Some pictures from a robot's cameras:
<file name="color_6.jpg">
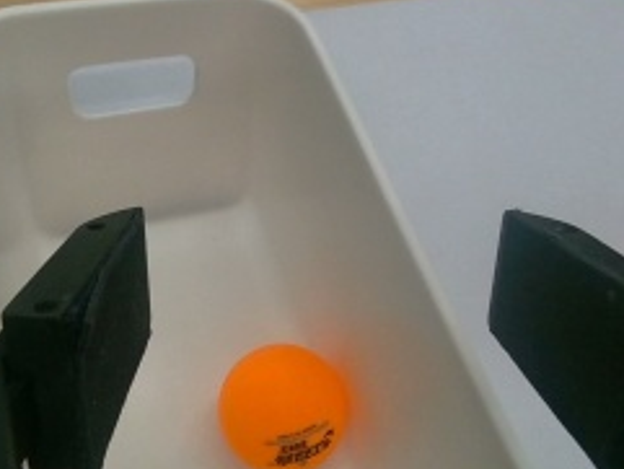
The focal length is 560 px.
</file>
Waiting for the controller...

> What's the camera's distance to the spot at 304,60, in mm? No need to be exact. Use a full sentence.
In this image, the depth of the spot at 304,60 is roughly 166mm.
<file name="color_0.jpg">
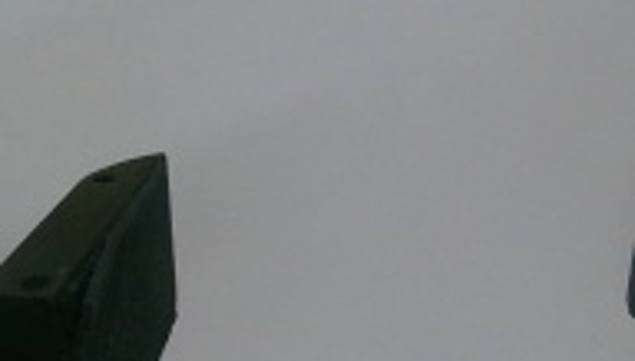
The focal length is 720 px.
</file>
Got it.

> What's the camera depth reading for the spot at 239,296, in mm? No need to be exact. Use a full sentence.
The range from the camera to the spot at 239,296 is 243mm.
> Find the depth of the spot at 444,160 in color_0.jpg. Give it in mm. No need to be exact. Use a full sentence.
The z-distance from the camera to the spot at 444,160 in color_0.jpg is 287mm.
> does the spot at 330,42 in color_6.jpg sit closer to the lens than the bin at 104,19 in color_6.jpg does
No
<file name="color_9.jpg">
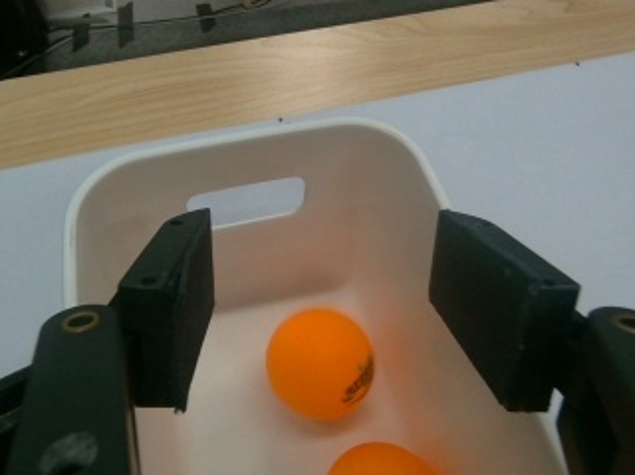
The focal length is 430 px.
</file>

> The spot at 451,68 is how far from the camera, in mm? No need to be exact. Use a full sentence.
From the lens, the spot at 451,68 is about 324mm away.
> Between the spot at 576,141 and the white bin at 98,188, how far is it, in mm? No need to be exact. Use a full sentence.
As the crow flies, the white bin at 98,188 to the spot at 576,141 is 263mm.
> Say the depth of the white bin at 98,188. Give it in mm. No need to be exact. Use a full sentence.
The camera sees the white bin at 98,188 at a depth of 114mm.
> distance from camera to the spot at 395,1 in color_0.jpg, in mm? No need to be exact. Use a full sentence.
In camera coordinates, the spot at 395,1 in color_0.jpg has a depth of 323mm.
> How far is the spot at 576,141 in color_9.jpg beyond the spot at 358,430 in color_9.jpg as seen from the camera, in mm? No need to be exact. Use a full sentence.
The camera's distance to the spot at 576,141 in color_9.jpg is greater than its distance to the spot at 358,430 in color_9.jpg by 89mm.
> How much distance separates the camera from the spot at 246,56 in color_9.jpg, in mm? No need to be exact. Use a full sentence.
The z-distance from the camera to the spot at 246,56 in color_9.jpg is 317mm.
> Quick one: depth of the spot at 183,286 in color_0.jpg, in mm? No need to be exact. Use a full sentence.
The scene depth at the spot at 183,286 in color_0.jpg is 241mm.
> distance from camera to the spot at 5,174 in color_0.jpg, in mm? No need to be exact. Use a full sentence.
The depth of the spot at 5,174 in color_0.jpg is 249mm.
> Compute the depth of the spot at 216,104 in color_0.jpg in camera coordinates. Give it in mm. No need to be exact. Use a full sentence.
Seen from the camera, the spot at 216,104 in color_0.jpg lies at a depth of 278mm.
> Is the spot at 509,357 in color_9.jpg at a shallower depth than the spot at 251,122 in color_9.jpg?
Yes
